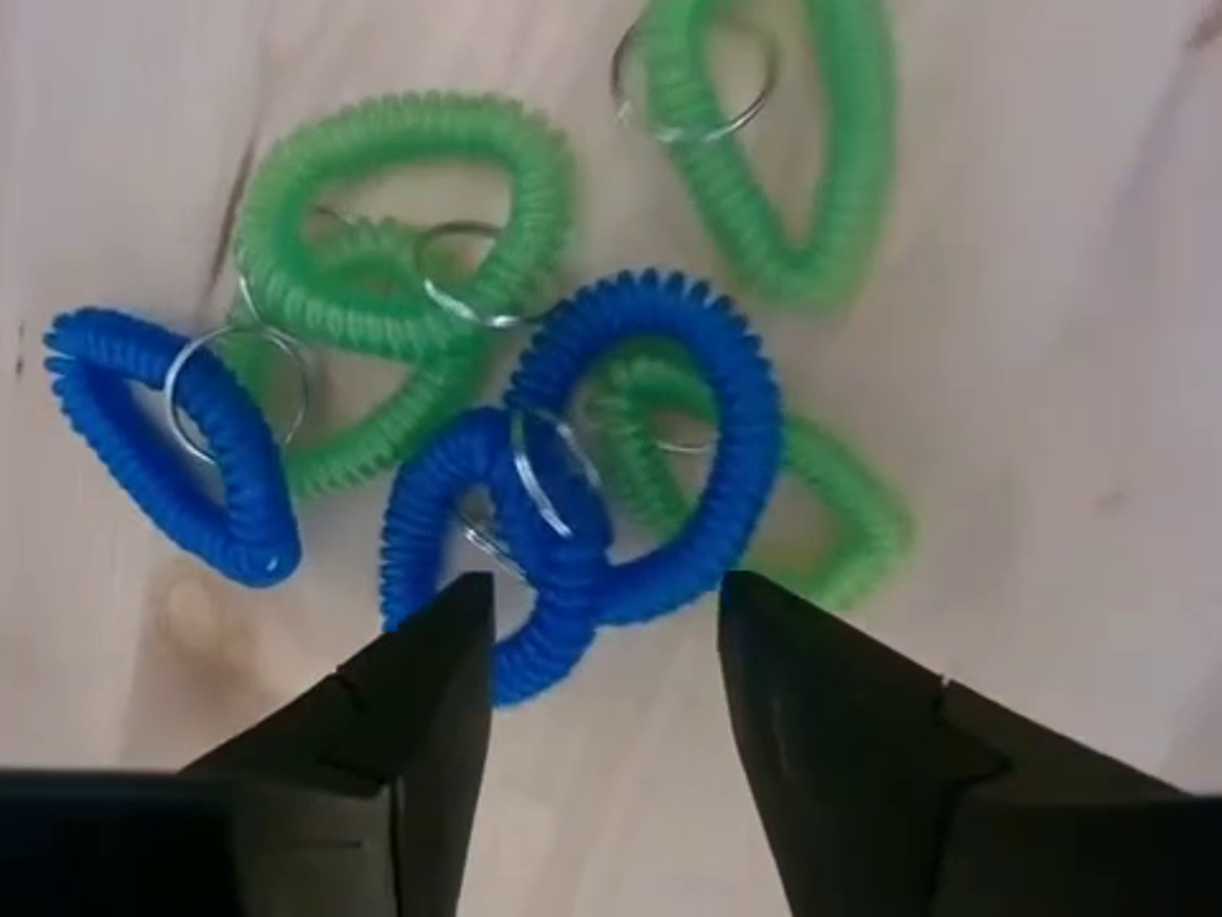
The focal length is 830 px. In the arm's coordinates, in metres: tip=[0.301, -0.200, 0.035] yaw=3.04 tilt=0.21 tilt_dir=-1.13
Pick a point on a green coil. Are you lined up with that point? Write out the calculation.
Green coil: pixel (808, 276)
Spot straight below the gripper: (584, 576)
Error right in the picture ≈ 0.033 m
Error up in the picture ≈ 0.045 m
Picture right, in the arm's axes = (cos(yaw), sin(yaw)) = (cos(3.04), sin(3.04)) = (-0.995, 0.101)
Picture up, in the arm's axes = (-sin(yaw), cos(yaw)) = (-0.101, -0.995)
Move = error right × picture right + error up × picture up = 0.033 × (-0.995, 0.101) + 0.045 × (-0.101, -0.995) = (-0.037, -0.041) m
Goal = tip + move = (0.301, -0.200) + (-0.037, -0.041) = (0.264, -0.241) m
Distance to move = √((-0.037)² + (-0.041)²) = 0.055 m
Lined up (within 0.02 m)? 0.055 ≥ 0.02, so no
